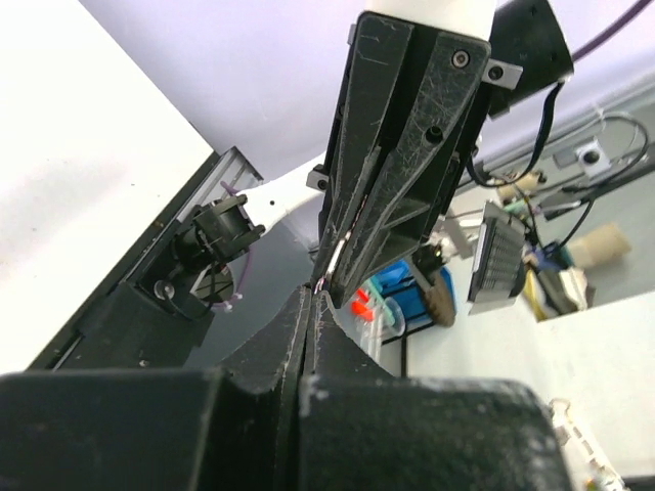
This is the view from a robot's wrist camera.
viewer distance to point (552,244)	2812 mm
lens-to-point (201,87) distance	752 mm
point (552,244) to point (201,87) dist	2768 mm
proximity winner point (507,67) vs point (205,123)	point (507,67)
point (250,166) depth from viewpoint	846 mm
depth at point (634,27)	586 mm
